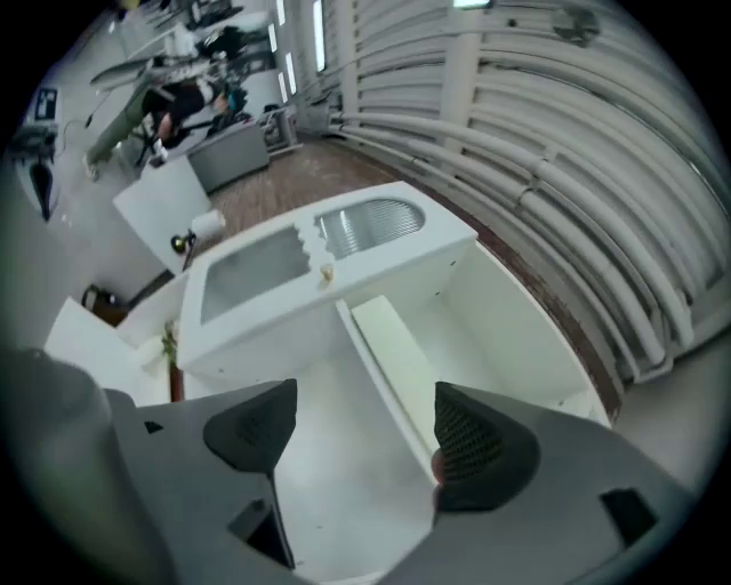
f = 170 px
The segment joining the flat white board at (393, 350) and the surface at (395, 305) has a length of 0.195 m.
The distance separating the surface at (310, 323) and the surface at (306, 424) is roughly 0.296 m.
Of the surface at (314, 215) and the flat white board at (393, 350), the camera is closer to the flat white board at (393, 350).
